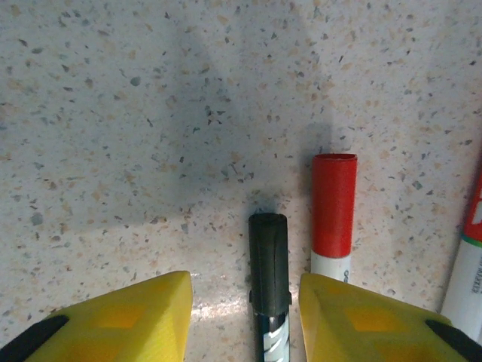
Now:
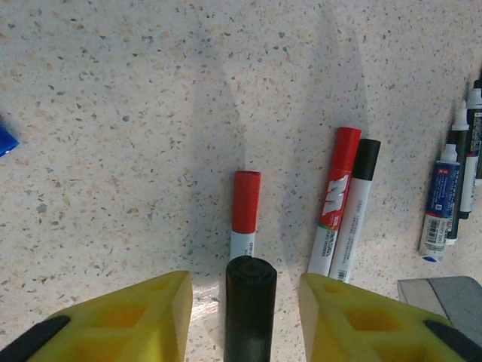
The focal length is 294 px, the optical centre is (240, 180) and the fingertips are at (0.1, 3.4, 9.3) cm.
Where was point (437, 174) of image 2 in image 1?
out of view
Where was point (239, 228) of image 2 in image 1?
[322, 243]
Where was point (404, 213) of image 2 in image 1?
out of view
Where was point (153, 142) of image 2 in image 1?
[180, 116]
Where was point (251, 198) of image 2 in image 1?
[342, 197]
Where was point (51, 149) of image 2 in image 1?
[37, 136]
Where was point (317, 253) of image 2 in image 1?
[461, 284]
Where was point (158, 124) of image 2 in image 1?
[185, 86]
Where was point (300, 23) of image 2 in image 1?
out of view
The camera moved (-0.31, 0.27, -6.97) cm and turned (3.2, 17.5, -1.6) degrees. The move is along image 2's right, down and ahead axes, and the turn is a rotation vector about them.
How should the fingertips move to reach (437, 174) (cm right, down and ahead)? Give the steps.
In image 1: out of view, so can't triangulate
Depth ≈ 26.7 cm
Right of the camera ≈ 18.1 cm
Down from the camera ≈ -0.6 cm
From the fingertips = (right, down, depth) − fingertips = (18.1, -0.6, 26.7) − (0.1, 3.4, 9.3) = (18.0, -4.0, 17.4) cm
Between the fingers? no
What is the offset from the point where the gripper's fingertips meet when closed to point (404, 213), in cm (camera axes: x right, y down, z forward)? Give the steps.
In image 1: out of view, so can't triangulate
Depth ≈ 27.0 cm
Right of the camera = (x − centre x) × depth ÷ focal length = (404 − 240) × 27.0 ÷ 294 = 15.1 cm
Down from the camera = (y − centre y) × depth ÷ focal length = (213 − 180) × 27.0 ÷ 294 = 3.0 cm
From the fingertips = (right, down, depth) − fingertips = (15.1, 3.0, 27.0) − (0.1, 3.4, 9.3) = (15.0, -0.4, 17.7) cm
Between the fingers? no
